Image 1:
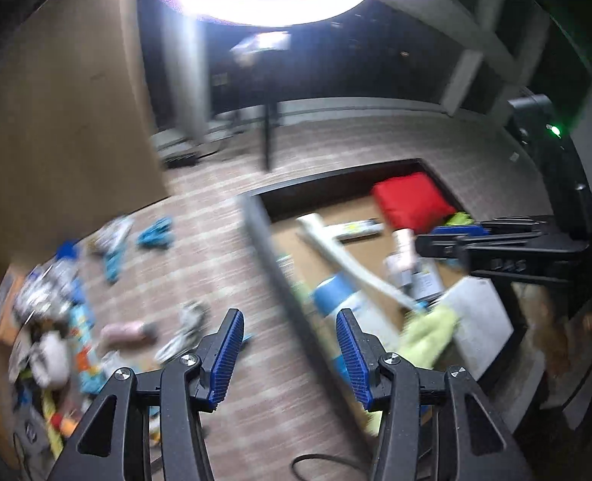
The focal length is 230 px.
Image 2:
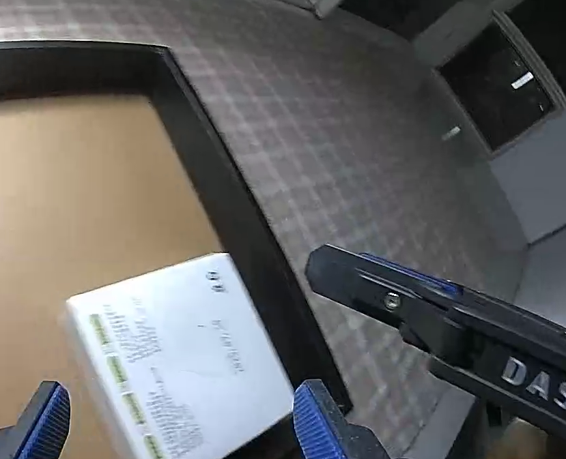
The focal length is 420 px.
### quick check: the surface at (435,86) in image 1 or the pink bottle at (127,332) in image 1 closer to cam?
The pink bottle at (127,332) in image 1

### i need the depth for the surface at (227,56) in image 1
279 millimetres

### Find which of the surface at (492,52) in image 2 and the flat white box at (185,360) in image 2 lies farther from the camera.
The surface at (492,52) in image 2

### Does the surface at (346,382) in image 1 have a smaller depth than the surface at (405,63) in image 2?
Yes

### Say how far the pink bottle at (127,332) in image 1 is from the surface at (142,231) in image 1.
144 millimetres

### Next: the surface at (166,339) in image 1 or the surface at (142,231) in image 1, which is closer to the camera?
The surface at (166,339) in image 1

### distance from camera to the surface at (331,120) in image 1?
464 millimetres

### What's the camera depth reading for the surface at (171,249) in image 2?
314 millimetres

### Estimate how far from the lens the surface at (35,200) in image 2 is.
256 millimetres

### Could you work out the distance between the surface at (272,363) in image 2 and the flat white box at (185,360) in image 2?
70 millimetres

